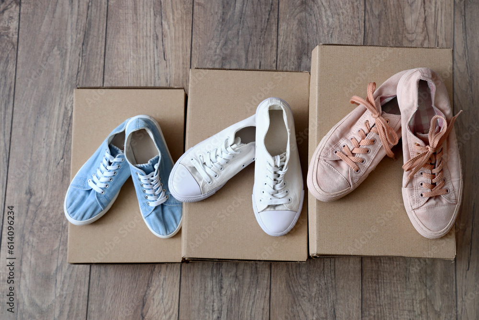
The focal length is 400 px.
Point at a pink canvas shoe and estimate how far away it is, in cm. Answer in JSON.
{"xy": [429, 154], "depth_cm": 55.6}
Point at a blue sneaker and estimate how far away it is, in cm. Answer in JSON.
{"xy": [152, 176], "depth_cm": 64.8}
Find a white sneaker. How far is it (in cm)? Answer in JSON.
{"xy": [276, 169], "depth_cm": 60.5}
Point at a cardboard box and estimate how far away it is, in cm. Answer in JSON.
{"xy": [383, 185], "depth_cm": 60.2}
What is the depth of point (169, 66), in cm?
82.1
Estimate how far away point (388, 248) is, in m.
0.588
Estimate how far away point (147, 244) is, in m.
0.662
